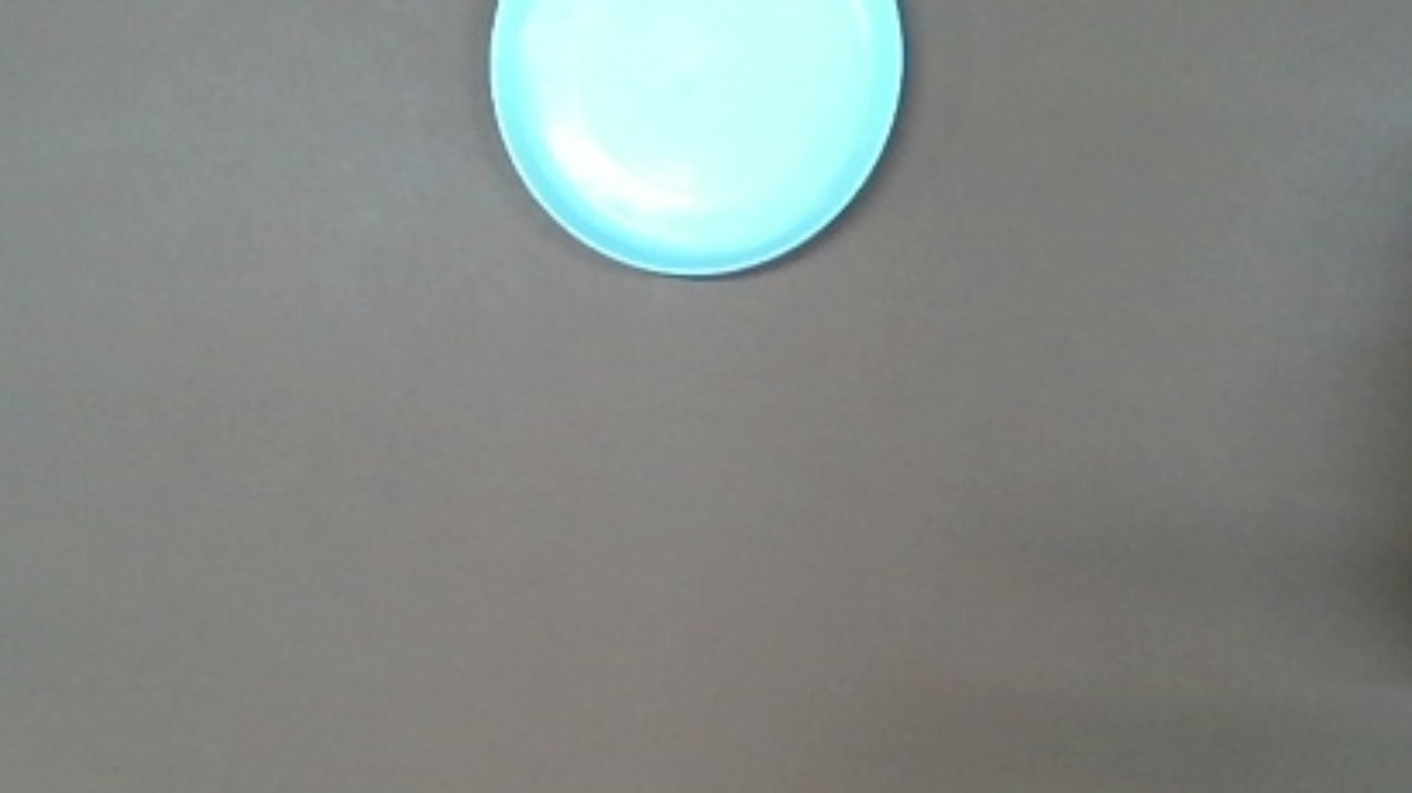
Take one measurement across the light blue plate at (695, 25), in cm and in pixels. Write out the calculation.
Actual size ≈ 18.4 cm
Opposite edges: (492, 60), (901, 60)
Apparent size = 901 - 492 = 409 px
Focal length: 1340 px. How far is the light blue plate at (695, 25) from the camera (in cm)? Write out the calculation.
Depth = focal length × actual size / apparent size = 1340 × 18.4 / 409 = 60.3 cm
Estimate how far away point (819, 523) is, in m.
0.64
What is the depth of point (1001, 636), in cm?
64.3
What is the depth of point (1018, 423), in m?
0.63
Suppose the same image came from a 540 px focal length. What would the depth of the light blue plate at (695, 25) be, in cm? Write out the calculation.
Depth = focal length × actual size / apparent size = 540 × 18.4 / 409 = 24.3 cm
